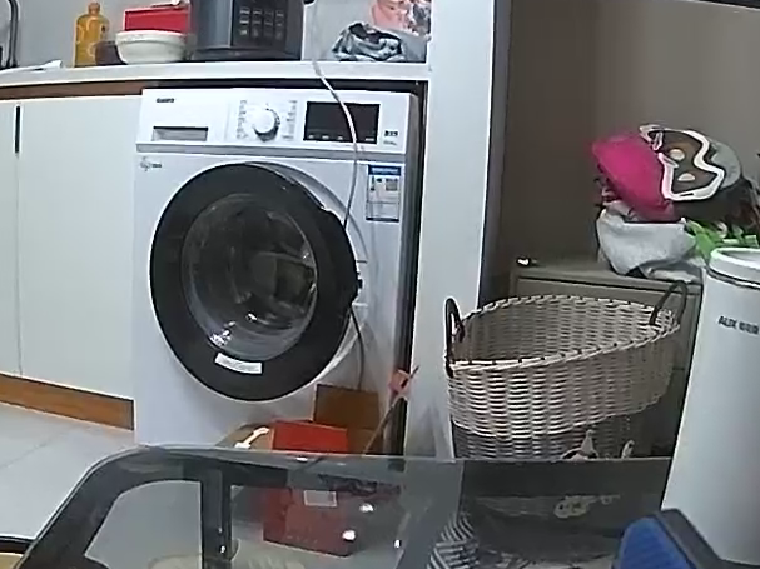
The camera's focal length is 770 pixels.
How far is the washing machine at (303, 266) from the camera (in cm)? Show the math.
Physical size ≈ 59.9 cm
Edge pixels: (135, 264), (412, 268)
Size in the image = √((412 − 135)² + (268 − 264)²) = 277 px
Distance = focal length × physical size / size in the image = 770 × 59.9 / 277 = 166.5 cm
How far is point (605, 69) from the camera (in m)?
1.863
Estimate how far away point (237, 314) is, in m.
1.656
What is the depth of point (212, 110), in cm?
159.1
